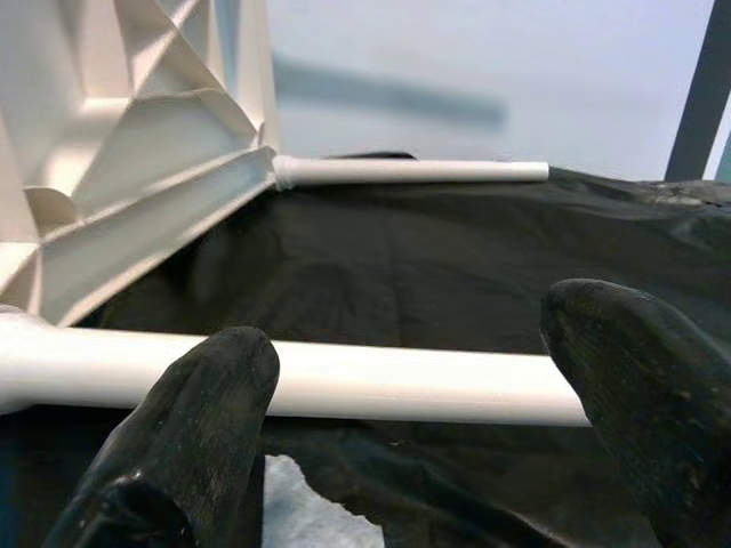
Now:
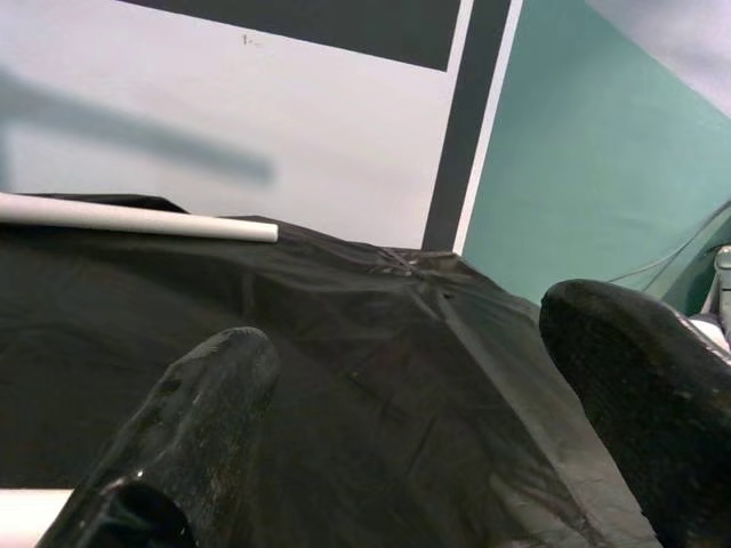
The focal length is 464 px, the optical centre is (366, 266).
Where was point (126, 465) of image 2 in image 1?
on the gripper
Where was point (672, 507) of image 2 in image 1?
on the gripper
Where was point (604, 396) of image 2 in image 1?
on the gripper
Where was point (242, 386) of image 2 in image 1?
on the gripper
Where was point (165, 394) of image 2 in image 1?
on the gripper
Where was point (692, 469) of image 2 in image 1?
on the gripper
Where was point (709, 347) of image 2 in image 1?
on the gripper
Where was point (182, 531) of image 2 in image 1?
on the gripper
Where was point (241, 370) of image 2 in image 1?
on the gripper
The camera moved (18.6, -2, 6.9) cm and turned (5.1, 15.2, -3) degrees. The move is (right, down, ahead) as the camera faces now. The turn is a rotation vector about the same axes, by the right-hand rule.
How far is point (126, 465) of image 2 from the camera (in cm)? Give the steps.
Match in image 1: it moves with the camera, so can't triangulate
Estimated depth: about 5.9 cm
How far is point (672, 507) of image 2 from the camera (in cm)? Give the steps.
Match in image 1: it moves with the camera, so can't triangulate
Estimated depth: about 6.3 cm
